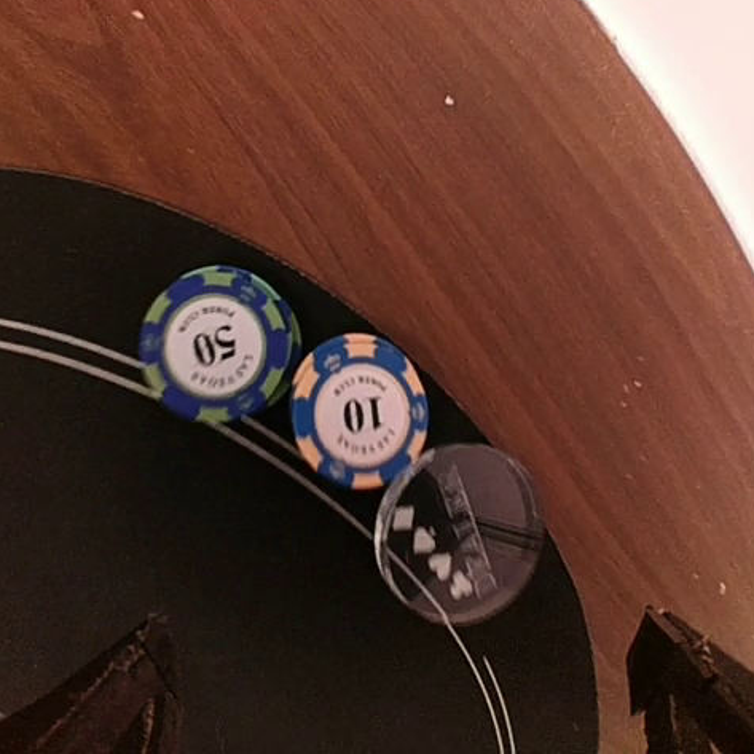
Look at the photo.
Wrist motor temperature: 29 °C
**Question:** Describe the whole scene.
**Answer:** A curved table has a black playing surface with thin pale lines and a brown wood-grain border. Two printed poker chip faces and a transparent disc with white card suits sit in a row near the edge of the black area. Dark gripper fingers show at the bottom corners, and a bright white area is visible at the top right.

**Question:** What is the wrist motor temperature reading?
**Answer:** The wrist motor temperature is 29 °C.

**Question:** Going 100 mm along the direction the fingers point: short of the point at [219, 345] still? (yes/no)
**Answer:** No.

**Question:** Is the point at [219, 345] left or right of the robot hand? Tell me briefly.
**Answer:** My answer: left.

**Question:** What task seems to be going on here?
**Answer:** The gripper seems to be handling or arranging poker chips on a table.

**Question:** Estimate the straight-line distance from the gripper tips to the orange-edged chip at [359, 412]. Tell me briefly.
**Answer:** About 71 mm.

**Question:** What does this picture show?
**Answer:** It shows poker chips and a clear round disc with card suit symbols on a black surface with a wooden border, seen from above a gripper.

